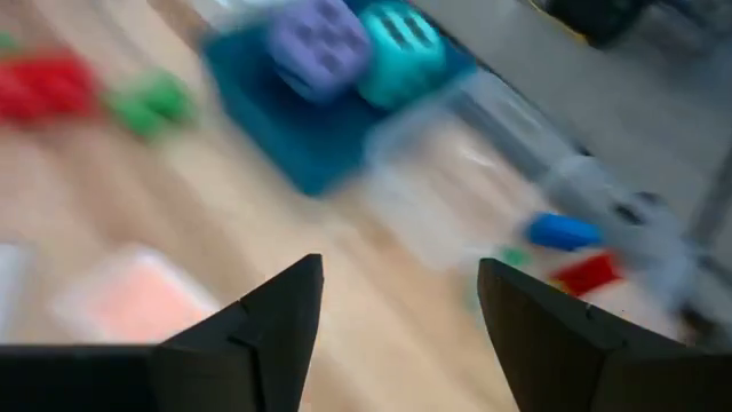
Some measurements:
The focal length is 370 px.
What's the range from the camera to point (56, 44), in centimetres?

38.1 cm

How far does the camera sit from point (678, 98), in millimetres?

2371 mm

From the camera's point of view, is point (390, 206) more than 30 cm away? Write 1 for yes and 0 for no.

1

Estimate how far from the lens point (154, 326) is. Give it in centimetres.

26.9 cm

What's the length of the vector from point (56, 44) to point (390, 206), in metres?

0.381 m

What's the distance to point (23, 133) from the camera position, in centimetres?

32.8 cm

